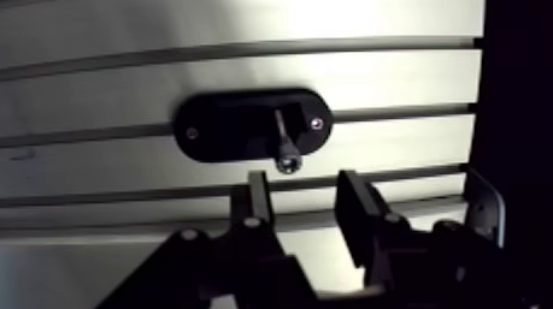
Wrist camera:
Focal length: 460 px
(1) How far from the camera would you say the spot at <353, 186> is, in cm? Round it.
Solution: 16
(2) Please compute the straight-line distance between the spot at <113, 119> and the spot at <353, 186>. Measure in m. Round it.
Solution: 0.19
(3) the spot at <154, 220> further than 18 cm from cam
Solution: Yes
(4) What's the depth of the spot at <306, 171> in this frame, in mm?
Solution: 330
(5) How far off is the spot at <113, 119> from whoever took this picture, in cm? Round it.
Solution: 29
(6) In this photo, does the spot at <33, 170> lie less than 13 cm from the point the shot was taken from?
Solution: No
